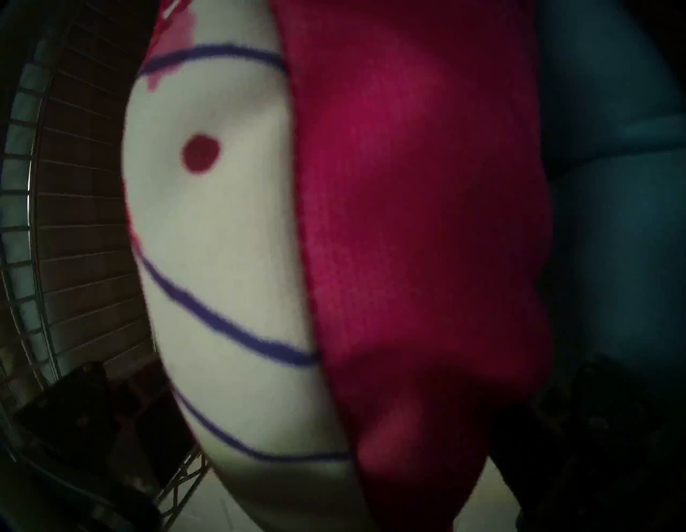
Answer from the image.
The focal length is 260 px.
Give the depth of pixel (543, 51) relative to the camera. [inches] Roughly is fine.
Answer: around 3 inches
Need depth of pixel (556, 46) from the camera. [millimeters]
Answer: around 80 millimeters
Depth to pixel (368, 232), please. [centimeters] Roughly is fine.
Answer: around 4 centimeters
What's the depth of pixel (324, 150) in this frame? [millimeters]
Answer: around 39 millimeters
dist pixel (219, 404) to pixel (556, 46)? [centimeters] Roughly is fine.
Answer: around 16 centimeters
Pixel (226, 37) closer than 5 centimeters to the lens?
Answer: yes
